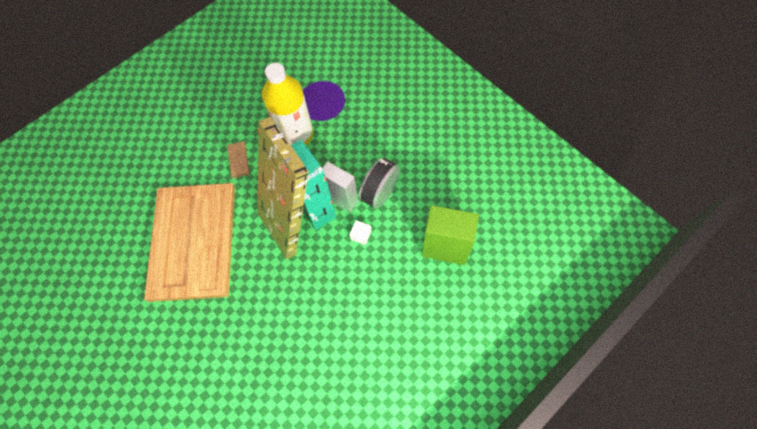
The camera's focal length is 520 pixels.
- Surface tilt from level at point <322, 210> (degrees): 90 degrees
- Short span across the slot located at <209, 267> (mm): 31 mm
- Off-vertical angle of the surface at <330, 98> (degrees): 90 degrees
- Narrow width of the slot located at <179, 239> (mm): 40 mm
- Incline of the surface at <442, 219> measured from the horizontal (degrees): 0 degrees
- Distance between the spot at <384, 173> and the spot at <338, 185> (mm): 79 mm
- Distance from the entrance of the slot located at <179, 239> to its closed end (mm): 8 mm
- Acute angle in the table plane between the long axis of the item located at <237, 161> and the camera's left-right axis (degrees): 77 degrees
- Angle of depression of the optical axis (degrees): 67 degrees
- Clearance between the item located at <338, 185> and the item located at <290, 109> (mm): 107 mm
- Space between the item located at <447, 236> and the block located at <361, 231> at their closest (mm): 95 mm
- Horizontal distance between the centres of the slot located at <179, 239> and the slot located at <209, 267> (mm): 78 mm
